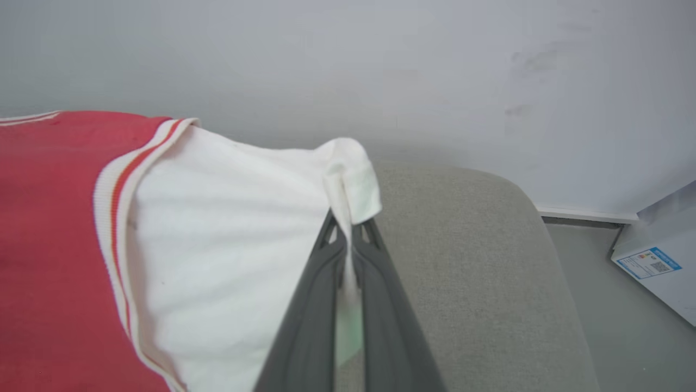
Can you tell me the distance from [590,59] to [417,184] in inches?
12.55

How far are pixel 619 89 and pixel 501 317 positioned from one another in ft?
1.415

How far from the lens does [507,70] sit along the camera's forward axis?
399 millimetres

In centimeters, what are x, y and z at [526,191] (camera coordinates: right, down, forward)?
(44.5, -0.4, 64.2)

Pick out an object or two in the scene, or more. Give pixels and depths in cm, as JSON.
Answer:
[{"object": "floor", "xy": [609, 304], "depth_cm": 64.1}]

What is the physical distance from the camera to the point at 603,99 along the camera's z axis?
425 mm

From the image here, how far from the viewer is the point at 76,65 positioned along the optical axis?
1.392ft

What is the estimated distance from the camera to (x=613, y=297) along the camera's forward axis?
650mm

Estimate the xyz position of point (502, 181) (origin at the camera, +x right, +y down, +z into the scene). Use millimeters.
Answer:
(248, -20, 417)

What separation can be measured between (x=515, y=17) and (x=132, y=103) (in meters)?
0.649

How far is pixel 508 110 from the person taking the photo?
0.459m

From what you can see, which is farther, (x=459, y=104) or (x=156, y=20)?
(x=459, y=104)

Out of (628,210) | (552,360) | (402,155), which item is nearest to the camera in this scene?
(552,360)

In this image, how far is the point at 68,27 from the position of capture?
37.3 cm

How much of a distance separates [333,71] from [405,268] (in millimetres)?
314

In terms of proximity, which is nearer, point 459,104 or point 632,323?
point 459,104

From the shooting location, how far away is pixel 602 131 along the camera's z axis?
1.571 ft

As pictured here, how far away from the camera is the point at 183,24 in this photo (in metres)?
0.368
